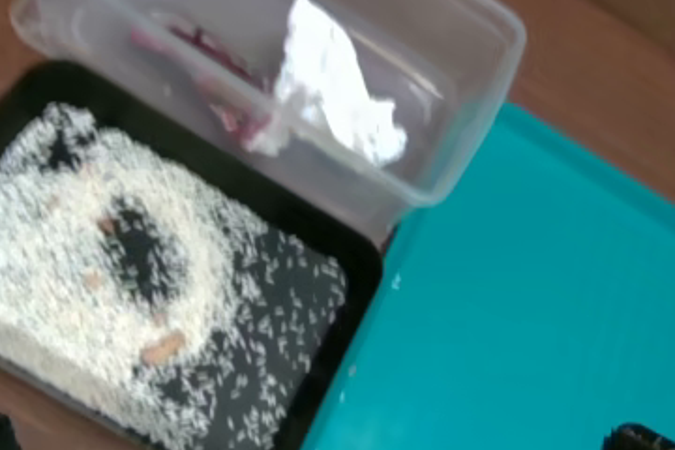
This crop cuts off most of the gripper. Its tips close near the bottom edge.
[INFO] the black tray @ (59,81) left-right relation to gripper: left
[INFO] the black tray along-axis offset from the fingertips (cm): 34.6
